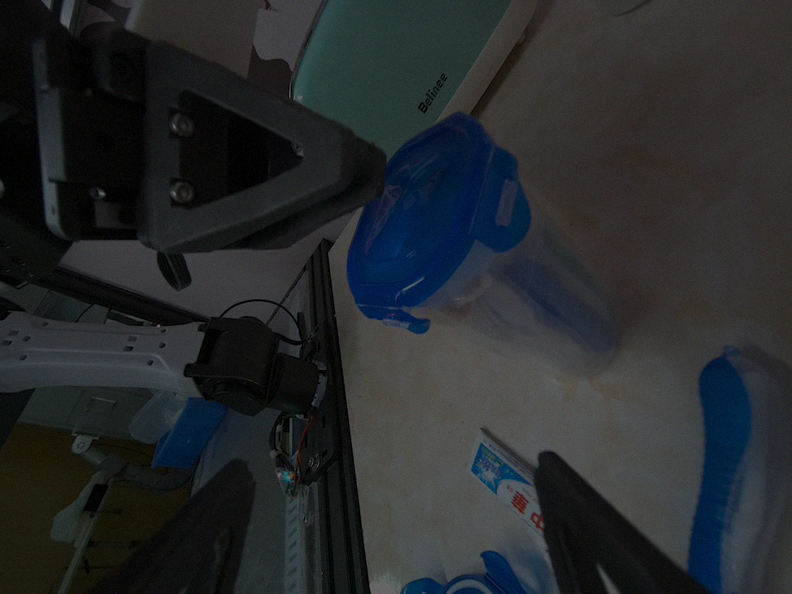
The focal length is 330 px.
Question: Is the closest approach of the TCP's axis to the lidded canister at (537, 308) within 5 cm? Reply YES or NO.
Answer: NO

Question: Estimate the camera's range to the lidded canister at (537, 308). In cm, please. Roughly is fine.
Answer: about 15 cm

